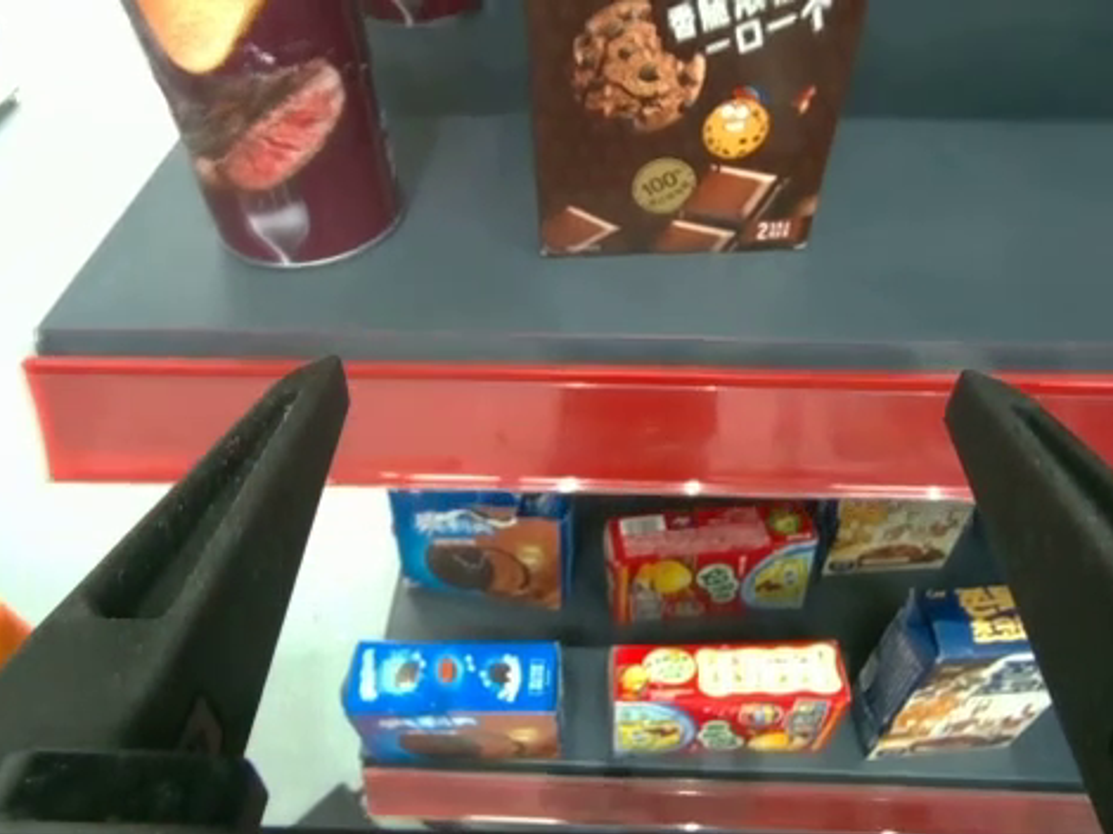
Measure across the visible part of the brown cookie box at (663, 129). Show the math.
True size ≈ 8.6 cm
Edges: (534, 129), (834, 129)
Apparent size = 834 − 534 = 300 px
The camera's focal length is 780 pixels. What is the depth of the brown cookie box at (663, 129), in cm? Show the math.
Depth = focal length × true size ÷ apparent size = 780 × 8.6 ÷ 300 = 22.4 cm
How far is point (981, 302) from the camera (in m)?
0.23
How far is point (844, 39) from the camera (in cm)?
20.3
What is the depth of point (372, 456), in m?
0.24
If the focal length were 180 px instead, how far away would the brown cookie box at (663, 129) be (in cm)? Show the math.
Depth = focal length × true size ÷ apparent size = 180 × 8.6 ÷ 300 = 5.2 cm
